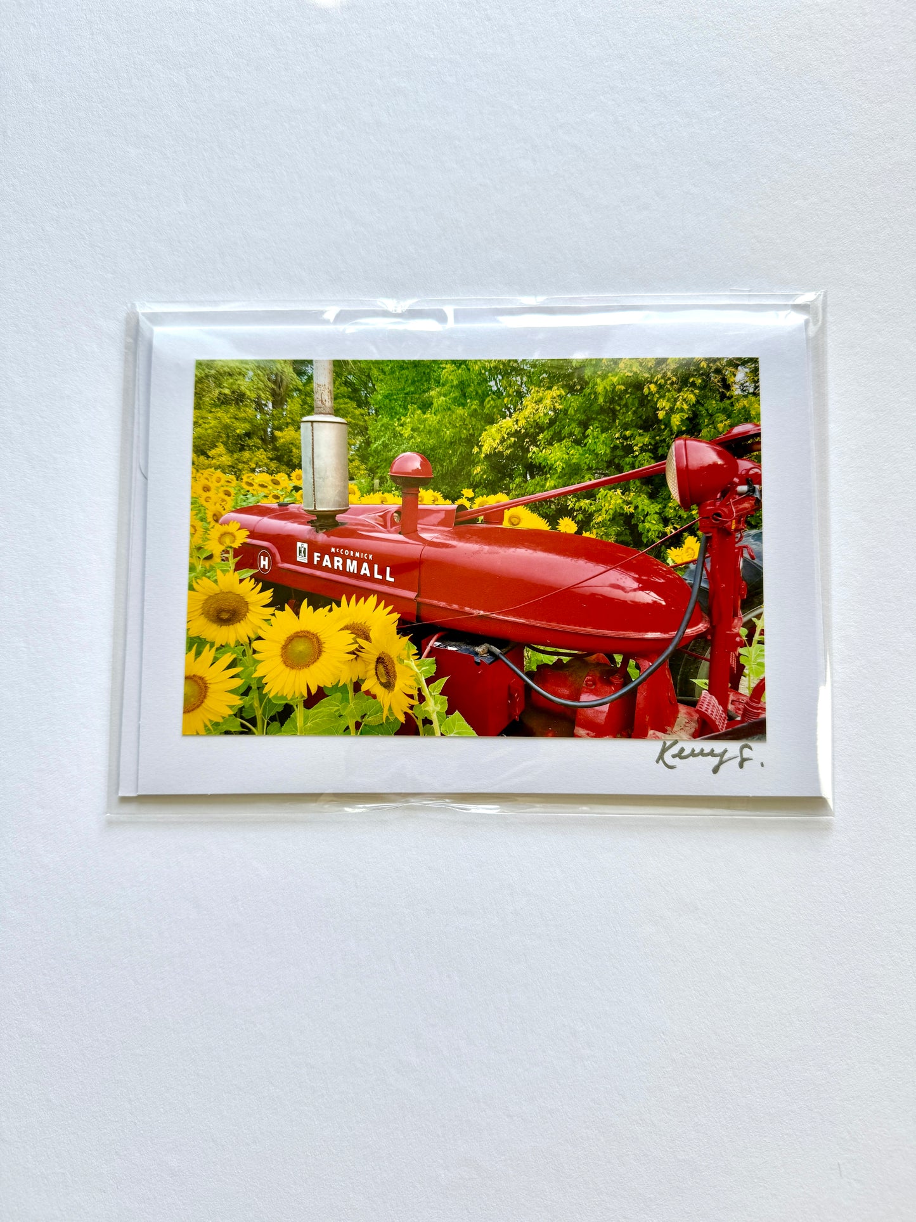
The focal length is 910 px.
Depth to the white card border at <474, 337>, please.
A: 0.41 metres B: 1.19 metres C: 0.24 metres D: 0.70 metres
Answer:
C
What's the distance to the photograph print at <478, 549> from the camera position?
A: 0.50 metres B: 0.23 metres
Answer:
B
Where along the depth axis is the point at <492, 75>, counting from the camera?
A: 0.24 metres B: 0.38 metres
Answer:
A
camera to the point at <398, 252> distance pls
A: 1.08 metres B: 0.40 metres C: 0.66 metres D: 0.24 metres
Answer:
D
